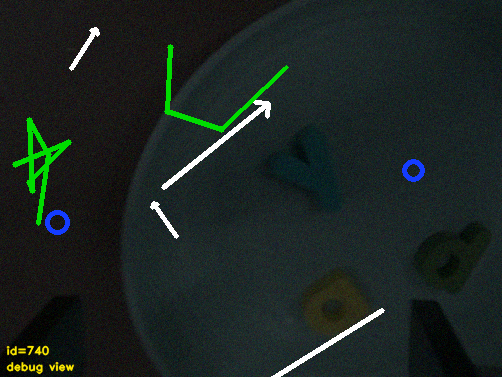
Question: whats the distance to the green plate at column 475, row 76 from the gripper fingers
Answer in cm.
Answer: 12.7

